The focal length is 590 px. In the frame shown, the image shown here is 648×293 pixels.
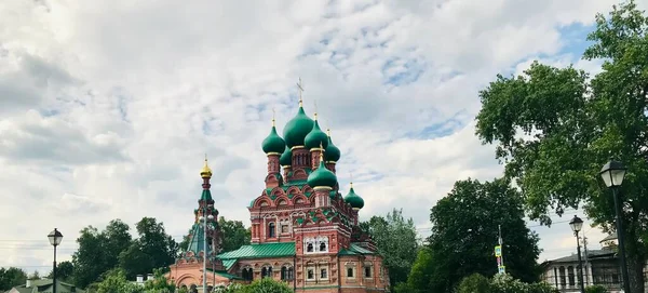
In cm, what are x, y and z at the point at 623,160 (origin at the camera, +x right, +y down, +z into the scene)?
(1181, 55, 2339)

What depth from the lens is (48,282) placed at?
200 feet

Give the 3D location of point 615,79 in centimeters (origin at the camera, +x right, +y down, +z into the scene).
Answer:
(1183, -272, 2414)

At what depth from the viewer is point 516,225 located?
4266 cm

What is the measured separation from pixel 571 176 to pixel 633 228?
3.43 m

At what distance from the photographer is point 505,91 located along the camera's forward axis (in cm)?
2839

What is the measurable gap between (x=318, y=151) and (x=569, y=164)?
31659 millimetres

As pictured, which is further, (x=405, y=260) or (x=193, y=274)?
(x=405, y=260)

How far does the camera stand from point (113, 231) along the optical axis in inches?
3088

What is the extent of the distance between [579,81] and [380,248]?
1439 inches

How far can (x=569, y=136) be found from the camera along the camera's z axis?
1034 inches

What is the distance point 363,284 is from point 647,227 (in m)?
26.3

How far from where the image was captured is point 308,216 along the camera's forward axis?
162 ft

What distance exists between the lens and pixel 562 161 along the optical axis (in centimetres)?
2527

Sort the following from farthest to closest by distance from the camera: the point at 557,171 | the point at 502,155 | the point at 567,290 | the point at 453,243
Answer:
the point at 567,290
the point at 453,243
the point at 502,155
the point at 557,171

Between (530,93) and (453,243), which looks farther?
(453,243)

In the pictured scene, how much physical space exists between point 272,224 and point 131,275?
26442mm

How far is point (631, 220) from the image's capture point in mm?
25344

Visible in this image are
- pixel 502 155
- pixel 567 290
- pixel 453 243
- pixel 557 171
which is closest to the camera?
pixel 557 171

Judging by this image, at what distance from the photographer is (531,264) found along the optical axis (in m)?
43.3

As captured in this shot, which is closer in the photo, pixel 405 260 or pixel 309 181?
pixel 309 181

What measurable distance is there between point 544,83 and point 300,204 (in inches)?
1215

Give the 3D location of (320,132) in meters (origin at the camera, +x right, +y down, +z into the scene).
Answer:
(-0.35, -1.30, 55.12)
